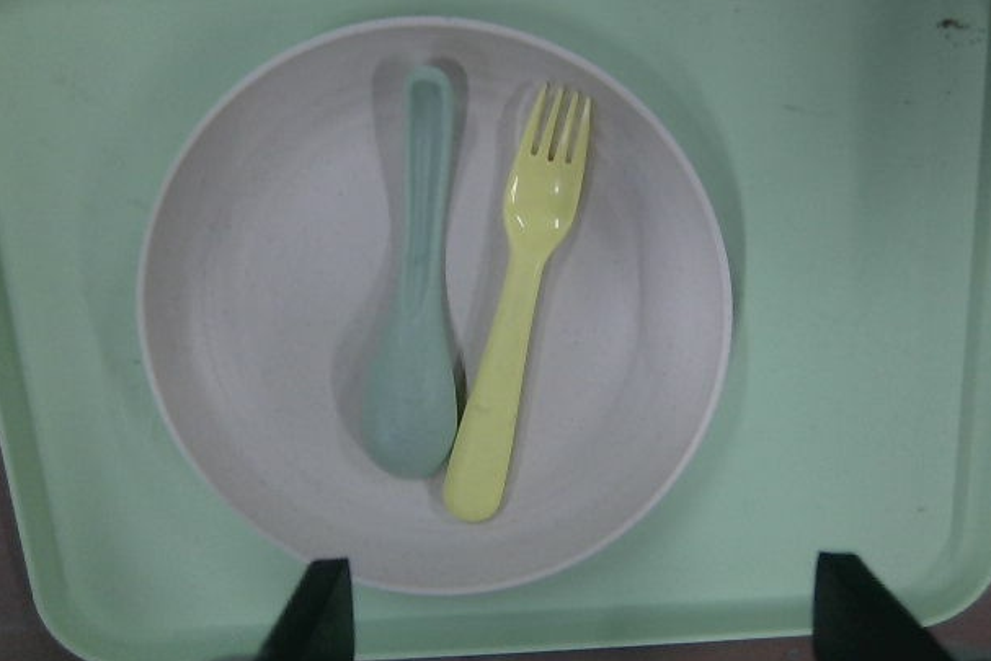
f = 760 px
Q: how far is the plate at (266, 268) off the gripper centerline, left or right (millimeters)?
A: left: 103 millimeters
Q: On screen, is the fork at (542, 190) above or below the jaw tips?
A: above
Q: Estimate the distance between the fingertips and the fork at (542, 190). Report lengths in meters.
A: around 0.138 meters
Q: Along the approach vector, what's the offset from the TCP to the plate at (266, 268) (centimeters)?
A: around 11.7 centimeters
